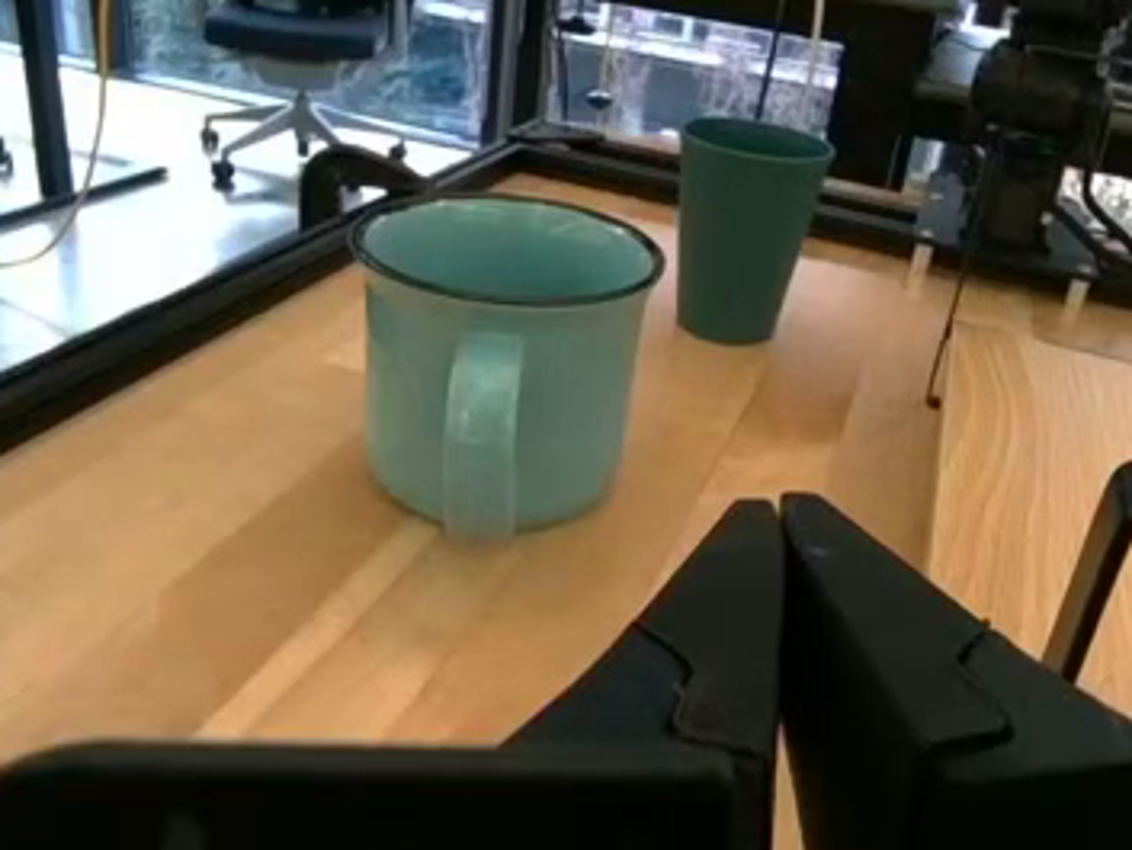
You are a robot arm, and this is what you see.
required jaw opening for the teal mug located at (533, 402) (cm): 9.4
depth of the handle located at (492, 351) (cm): 33.2
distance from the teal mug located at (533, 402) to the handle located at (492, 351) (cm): 2.7
